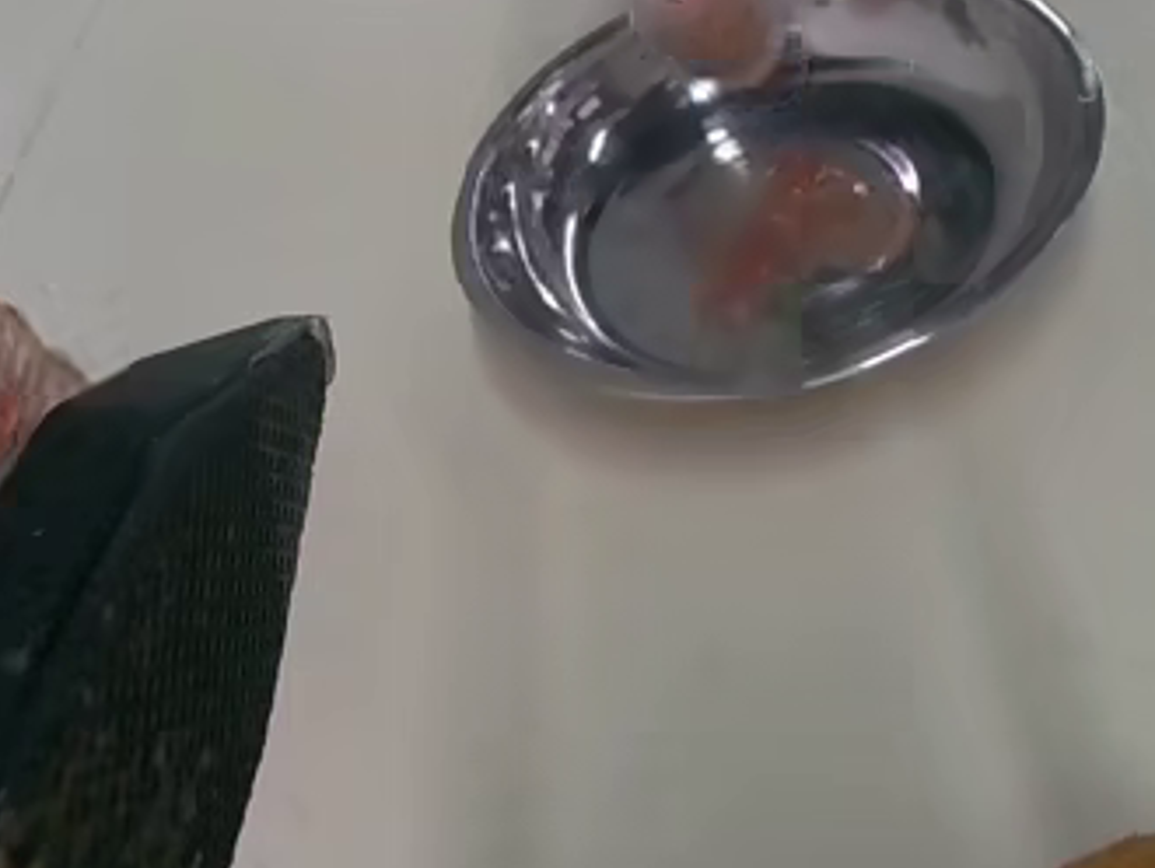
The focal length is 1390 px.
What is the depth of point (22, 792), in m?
0.058
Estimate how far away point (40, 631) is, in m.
0.061
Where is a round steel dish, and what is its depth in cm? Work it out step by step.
Position in the image: (936, 89)
Edges: (470, 295), (1095, 68)
Size in the image = sqrt((1095 - 470)^2 + (295 - 68)^2) = 665 px
True size ≈ 13.6 cm
Distance = focal length * true size / size in the image = 1390 * 13.6 / 665 = 28.4 cm
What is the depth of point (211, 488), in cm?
7.8
